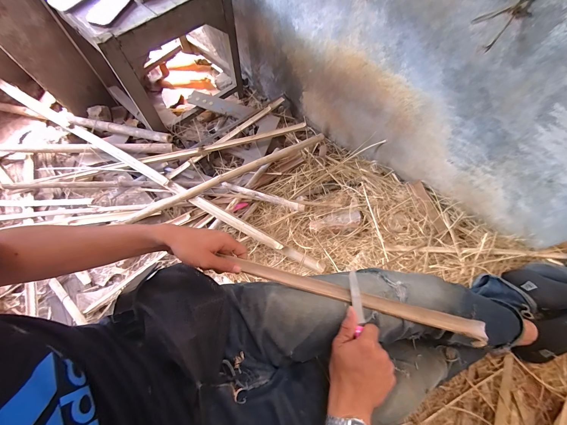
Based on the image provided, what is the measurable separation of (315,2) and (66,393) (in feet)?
3.019

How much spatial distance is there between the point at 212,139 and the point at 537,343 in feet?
3.799

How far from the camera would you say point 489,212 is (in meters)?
0.777

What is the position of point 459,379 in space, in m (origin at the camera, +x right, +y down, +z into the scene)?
(0.447, 0.425, 0.657)

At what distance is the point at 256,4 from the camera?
84.1 centimetres

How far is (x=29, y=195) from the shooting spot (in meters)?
0.941

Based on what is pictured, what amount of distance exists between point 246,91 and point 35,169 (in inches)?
35.47

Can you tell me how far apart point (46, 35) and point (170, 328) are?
3.824 ft

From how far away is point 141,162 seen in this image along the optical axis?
95.6 cm

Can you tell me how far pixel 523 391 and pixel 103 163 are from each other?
149.4 cm

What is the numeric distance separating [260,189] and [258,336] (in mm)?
614

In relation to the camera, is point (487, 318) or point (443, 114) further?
point (443, 114)

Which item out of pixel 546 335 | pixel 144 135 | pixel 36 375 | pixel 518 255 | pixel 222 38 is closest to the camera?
pixel 36 375

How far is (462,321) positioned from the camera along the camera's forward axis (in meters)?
0.419

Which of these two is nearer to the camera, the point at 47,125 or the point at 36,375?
the point at 36,375

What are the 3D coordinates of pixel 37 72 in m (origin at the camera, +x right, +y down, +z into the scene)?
(-0.932, -0.531, 0.980)

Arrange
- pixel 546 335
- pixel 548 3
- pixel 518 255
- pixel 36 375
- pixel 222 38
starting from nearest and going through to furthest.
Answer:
pixel 36 375 < pixel 548 3 < pixel 546 335 < pixel 518 255 < pixel 222 38

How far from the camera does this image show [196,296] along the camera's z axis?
38.7 cm

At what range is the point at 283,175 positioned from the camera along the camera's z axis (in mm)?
961

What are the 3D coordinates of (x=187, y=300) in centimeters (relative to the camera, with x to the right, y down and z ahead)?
(-13.9, 12.7, 37.4)

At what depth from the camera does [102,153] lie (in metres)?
1.002

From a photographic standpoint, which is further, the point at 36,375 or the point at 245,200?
the point at 245,200

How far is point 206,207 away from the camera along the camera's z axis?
90.0cm
